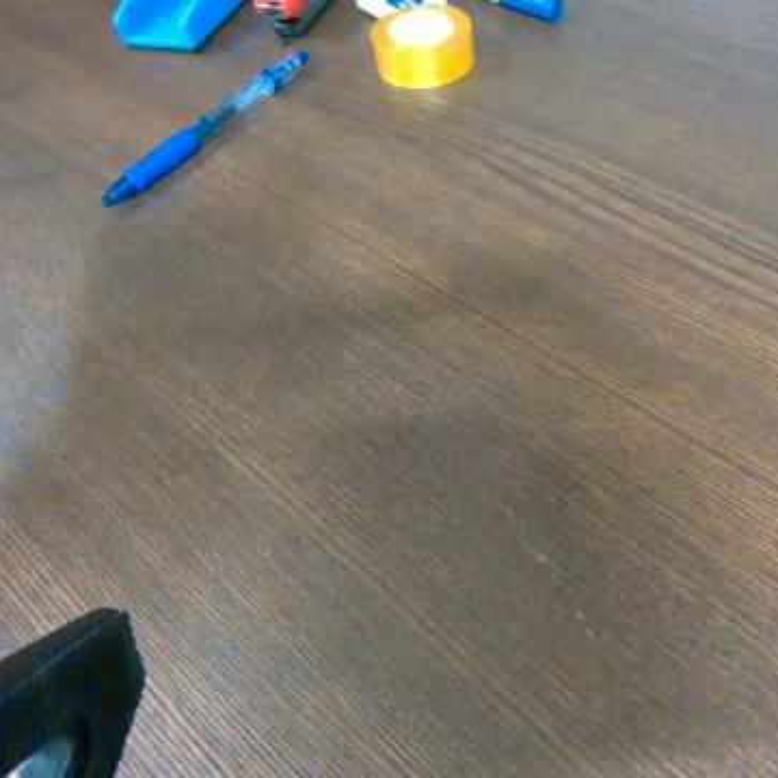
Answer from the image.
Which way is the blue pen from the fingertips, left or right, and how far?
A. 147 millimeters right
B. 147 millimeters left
B

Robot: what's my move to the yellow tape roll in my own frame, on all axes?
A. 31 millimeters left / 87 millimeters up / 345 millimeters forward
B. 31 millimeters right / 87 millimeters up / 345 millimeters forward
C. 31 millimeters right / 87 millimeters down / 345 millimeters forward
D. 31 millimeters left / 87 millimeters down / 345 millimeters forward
A

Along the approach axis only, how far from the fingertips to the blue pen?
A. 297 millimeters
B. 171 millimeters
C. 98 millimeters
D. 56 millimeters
A

